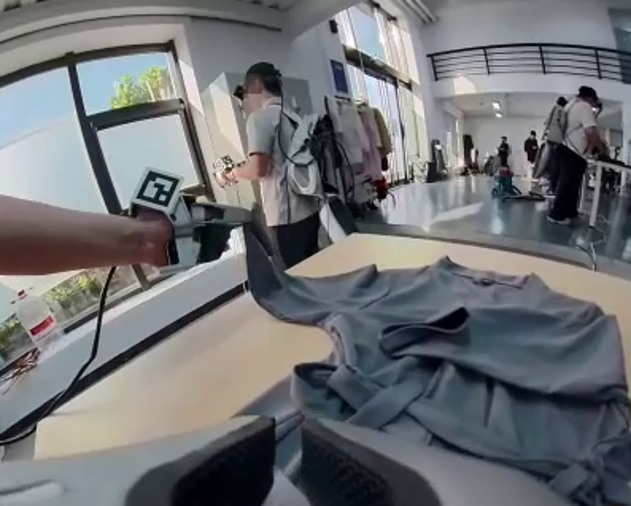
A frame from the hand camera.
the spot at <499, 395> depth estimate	0.199 m.
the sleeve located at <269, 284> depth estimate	0.471 m.
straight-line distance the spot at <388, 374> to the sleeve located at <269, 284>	0.293 m.
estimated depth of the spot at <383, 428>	0.191 m.
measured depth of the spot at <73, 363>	1.168 m.
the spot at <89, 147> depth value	1.411 m.
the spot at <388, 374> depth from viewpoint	0.256 m.
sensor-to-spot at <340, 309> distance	0.398 m.
